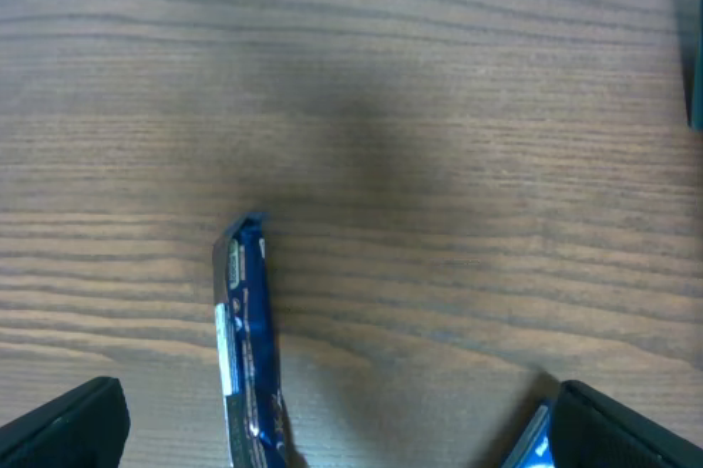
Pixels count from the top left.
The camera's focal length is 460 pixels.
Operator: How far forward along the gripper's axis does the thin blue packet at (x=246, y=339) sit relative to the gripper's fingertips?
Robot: Estimated 0.101m.
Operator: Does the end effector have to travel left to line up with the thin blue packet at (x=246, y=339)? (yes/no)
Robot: yes
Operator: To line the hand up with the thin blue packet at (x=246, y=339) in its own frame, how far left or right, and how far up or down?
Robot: Go 0.039m left and 0.062m down.
